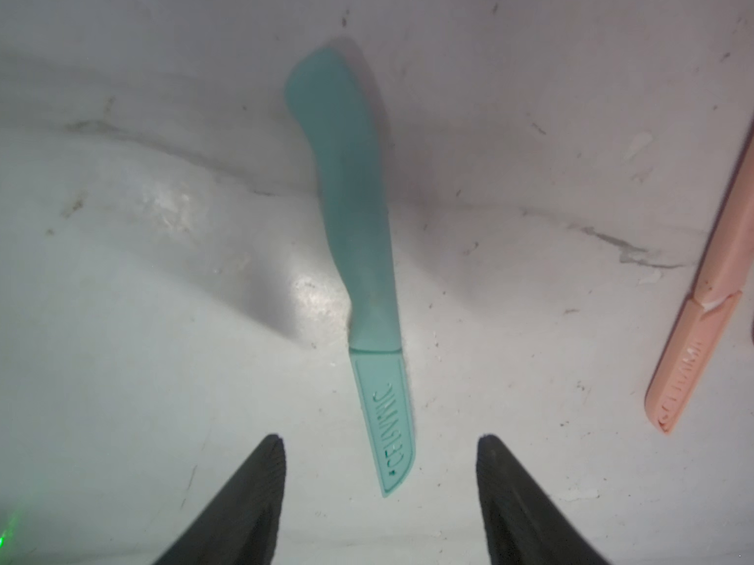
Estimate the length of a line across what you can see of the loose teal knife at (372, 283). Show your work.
True span ≈ 15.5 cm
Edge pixels: (315, 50), (415, 457)
Span in the image = sqrt((415 - 315)^2 + (457 - 50)^2) = 419 px
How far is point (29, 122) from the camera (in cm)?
7.9
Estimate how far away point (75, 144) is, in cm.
8.2
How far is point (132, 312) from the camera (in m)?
0.10
